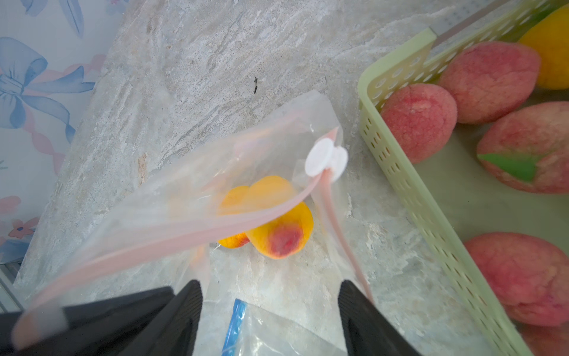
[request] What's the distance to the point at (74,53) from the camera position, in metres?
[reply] 0.404 m
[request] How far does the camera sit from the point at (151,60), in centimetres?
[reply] 35.0 cm
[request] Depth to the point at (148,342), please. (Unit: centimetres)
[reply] 6.1 cm
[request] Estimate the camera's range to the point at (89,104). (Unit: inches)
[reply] 15.2 in
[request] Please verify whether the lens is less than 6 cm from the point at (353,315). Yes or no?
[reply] no
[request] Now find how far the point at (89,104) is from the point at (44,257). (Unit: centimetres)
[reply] 27.9 cm
